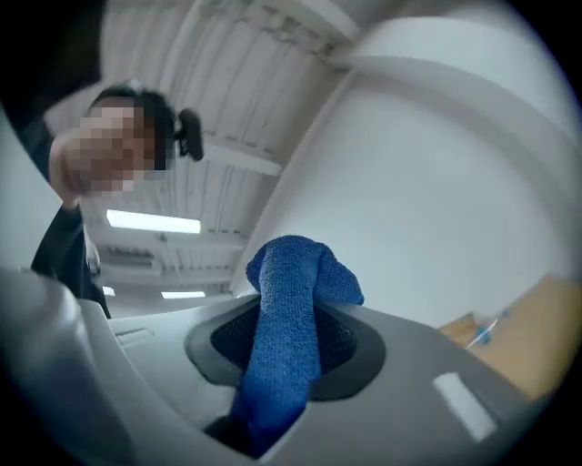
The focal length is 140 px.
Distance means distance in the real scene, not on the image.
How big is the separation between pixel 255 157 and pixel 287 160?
34.2 centimetres

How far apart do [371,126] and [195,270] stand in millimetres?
4048

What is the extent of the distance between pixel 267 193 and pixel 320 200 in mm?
955

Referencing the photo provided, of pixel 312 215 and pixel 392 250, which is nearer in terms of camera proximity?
pixel 392 250

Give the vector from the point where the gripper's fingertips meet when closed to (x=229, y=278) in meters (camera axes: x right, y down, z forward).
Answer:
(-1.567, 1.224, 3.185)

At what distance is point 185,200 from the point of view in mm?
1622

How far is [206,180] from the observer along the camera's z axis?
60.32 inches

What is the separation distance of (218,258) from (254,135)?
265.7cm

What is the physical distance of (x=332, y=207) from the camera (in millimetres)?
1006

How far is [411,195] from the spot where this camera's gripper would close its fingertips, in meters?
0.818

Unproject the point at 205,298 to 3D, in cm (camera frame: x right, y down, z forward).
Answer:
(-236.6, 191.8, 327.2)

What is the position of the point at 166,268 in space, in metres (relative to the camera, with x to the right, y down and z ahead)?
(-2.926, 0.903, 2.542)

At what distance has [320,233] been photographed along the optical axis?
1095 mm

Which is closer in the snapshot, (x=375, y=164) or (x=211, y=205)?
(x=375, y=164)

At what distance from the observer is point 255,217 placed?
7.283ft

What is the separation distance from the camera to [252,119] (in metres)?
1.186

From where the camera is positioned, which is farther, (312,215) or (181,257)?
(181,257)

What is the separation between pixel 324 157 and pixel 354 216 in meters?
0.606

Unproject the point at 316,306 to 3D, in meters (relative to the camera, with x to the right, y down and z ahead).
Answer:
(0.017, 0.048, 0.080)

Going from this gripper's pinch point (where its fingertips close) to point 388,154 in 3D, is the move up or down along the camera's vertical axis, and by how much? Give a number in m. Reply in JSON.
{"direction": "up", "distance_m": 0.506}

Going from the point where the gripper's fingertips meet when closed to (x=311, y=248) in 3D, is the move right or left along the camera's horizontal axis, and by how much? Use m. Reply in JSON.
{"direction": "right", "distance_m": 0.024}

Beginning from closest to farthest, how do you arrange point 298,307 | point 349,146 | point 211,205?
point 298,307 → point 349,146 → point 211,205

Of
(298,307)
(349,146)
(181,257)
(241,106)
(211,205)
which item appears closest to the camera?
(298,307)

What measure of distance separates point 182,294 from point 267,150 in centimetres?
391.8

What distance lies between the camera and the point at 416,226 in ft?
1.784

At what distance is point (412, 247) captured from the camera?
555 mm

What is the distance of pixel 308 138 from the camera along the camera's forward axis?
1171 millimetres
